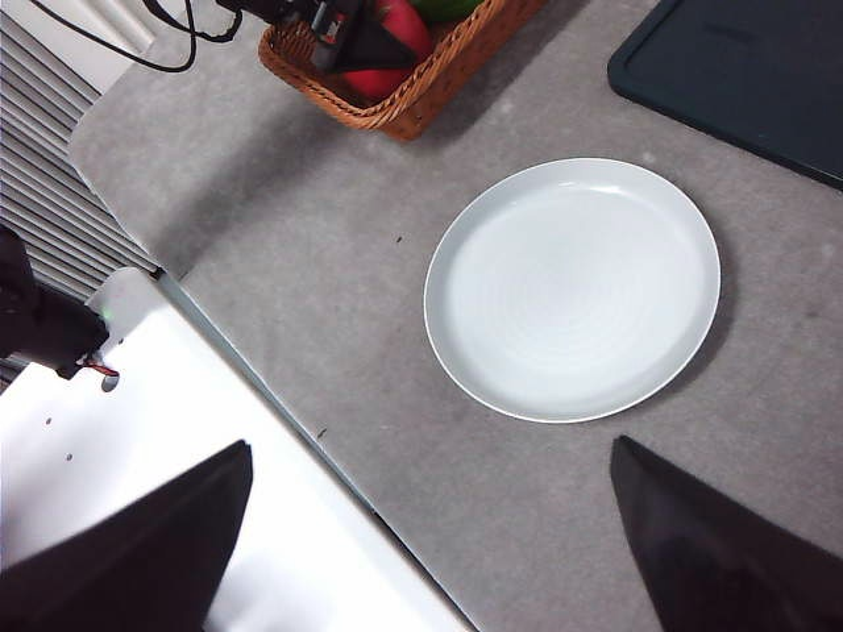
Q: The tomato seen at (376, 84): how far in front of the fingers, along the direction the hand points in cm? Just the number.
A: 40.2
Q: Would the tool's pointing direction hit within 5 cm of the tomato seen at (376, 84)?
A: no
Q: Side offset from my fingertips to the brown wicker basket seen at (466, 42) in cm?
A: 2.5 right
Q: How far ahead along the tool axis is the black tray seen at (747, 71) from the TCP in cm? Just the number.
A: 32.9
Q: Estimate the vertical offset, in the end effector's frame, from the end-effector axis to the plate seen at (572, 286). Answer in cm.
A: 5.2 down
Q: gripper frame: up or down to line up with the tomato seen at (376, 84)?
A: up
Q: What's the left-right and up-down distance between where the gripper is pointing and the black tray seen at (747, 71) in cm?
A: 21.2 right and 7.9 up
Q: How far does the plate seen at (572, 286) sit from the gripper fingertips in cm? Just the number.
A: 28.6
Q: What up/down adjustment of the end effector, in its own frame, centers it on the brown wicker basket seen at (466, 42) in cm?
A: 10.0 up
